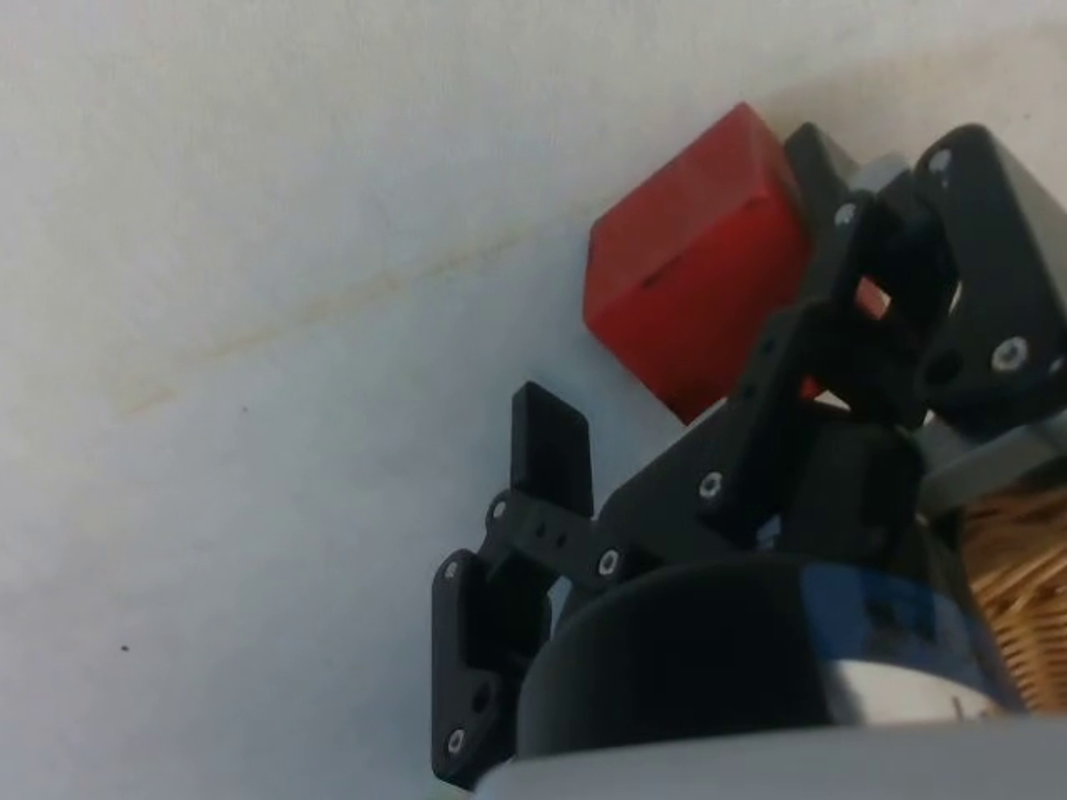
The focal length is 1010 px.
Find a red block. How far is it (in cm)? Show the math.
Location: (697, 254)
Opposite edges: (611, 349), (793, 200)
Span in pixels = sqrt((793 - 611)^2 + (349 - 200)^2) = 235 px
True span: about 4.9 cm
Distance from the camera = focal length * true span / span in pixels = 1010 * 4.9 / 235 = 21.1 cm
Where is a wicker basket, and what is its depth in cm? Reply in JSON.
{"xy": [1017, 529], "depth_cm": 26.7}
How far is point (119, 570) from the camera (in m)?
0.347
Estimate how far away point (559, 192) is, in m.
0.255
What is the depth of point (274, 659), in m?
0.367
